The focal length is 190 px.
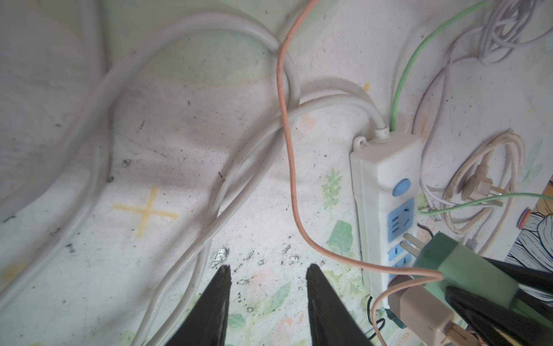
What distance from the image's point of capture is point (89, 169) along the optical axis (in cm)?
9.7

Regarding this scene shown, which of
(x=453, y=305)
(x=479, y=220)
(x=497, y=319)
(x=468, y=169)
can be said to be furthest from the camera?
(x=479, y=220)

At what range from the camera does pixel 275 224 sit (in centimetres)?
15.8

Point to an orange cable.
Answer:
[287, 143]

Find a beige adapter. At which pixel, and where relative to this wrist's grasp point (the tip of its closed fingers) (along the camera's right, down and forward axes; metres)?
[419,306], offset (0.141, 0.071, 0.088)

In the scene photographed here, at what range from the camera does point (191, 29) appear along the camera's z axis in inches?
3.91

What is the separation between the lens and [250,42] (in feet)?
0.370

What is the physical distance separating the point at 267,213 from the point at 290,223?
1.01 inches

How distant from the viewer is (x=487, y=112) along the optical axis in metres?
0.247

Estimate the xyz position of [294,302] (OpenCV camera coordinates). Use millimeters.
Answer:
(25, 128, 196)

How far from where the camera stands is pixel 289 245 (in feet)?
0.559

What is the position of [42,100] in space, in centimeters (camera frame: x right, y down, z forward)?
(-10.0, -2.7, 8.5)

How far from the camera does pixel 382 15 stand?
0.144 meters

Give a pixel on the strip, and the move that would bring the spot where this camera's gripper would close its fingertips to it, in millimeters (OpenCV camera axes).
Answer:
(385, 167), offset (91, -50, 56)

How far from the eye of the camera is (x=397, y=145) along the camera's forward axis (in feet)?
0.506

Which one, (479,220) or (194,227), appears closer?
(194,227)

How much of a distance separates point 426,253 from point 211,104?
0.591 feet

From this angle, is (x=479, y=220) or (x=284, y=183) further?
(x=479, y=220)

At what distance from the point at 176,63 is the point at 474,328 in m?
0.235

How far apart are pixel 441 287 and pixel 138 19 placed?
0.782ft
